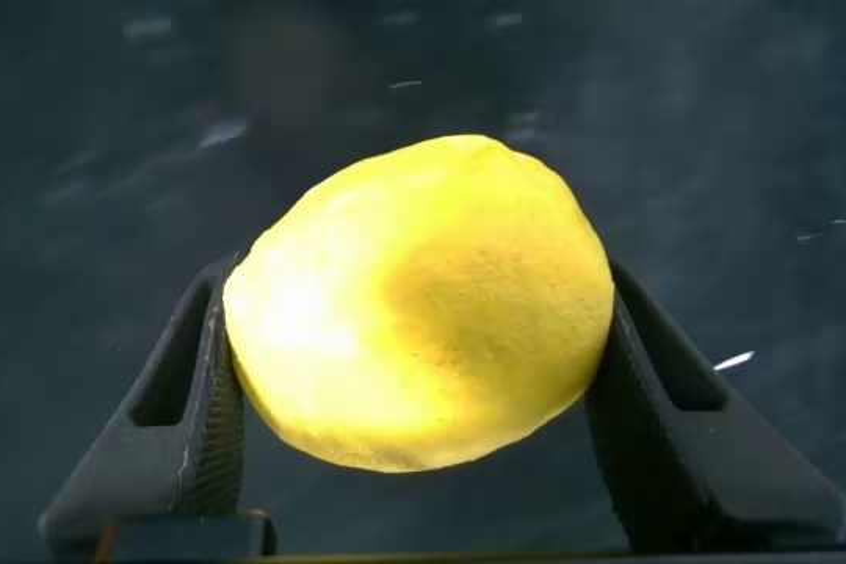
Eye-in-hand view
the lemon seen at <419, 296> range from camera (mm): 77
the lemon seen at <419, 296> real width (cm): 6.9
